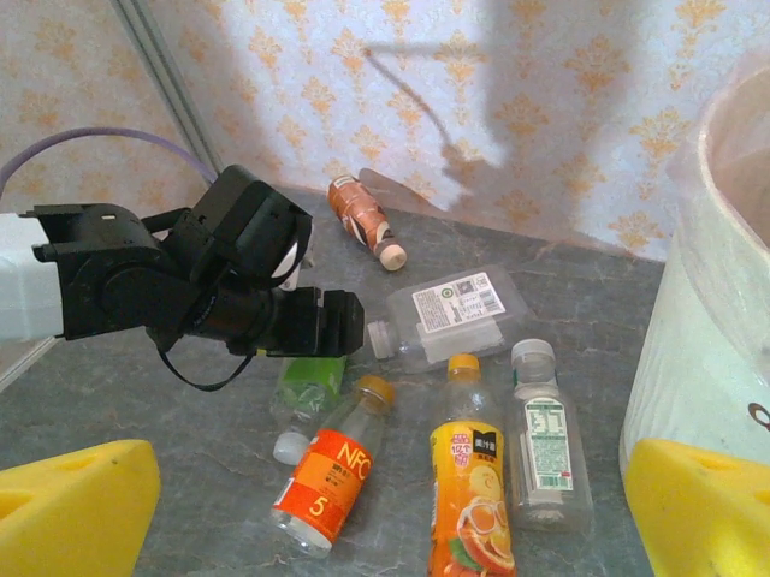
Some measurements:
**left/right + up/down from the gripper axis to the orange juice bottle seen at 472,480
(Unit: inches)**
2.5 to the right, then 8.7 down

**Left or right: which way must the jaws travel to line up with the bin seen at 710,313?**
right

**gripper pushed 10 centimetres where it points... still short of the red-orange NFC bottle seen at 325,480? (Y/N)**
Y

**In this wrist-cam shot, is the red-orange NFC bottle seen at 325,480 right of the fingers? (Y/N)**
N

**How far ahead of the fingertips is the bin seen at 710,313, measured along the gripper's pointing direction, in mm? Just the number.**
127

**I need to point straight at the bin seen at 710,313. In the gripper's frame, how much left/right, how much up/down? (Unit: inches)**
6.0 to the right, then 1.5 down

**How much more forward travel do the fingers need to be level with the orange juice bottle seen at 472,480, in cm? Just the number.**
19.0

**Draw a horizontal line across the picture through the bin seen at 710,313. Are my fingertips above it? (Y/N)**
N

